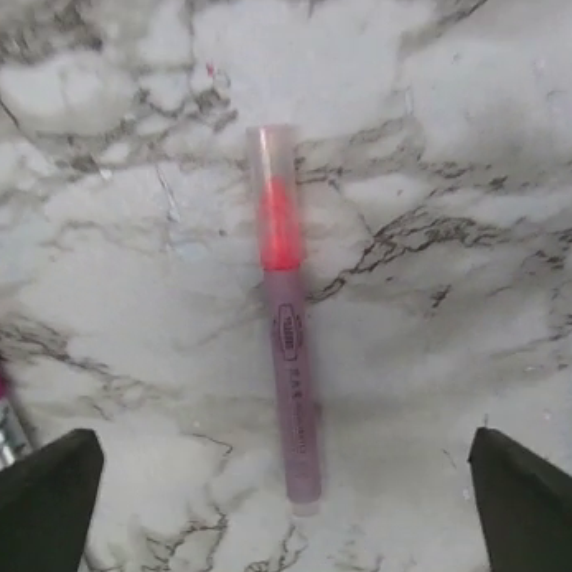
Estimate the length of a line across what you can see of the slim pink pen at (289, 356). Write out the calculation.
Actual span ≈ 12.5 cm
Endpoints: (269, 126), (304, 515)
Apparent span = sqrt((304 - 269)^2 + (515 - 126)^2) = 391 px
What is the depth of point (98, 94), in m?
0.185
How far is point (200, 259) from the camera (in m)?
0.197
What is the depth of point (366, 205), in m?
0.189
